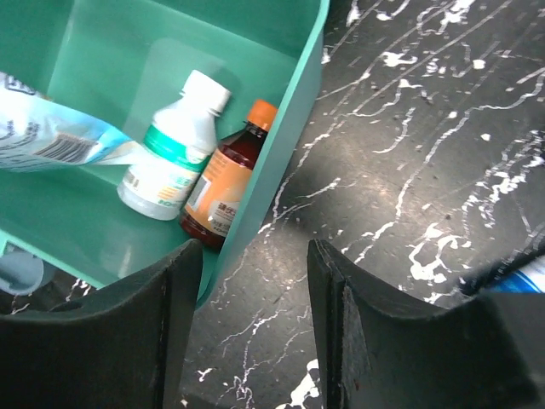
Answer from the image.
### is the spot at pixel [310, 55] closer than 7 cm to the camera
Yes or no?
No

### In this picture, how far from the camera is the spot at pixel [69, 61]? I need it in cm. Just the number.
26.5

### Need depth of the spot at pixel [84, 33] from the camera. I need it in cm. Just the number.
26.0

### Find the real distance, not the image one, between the spot at pixel [275, 176] and the spot at pixel [310, 55]. I need it in cm. Just the number.
8.2

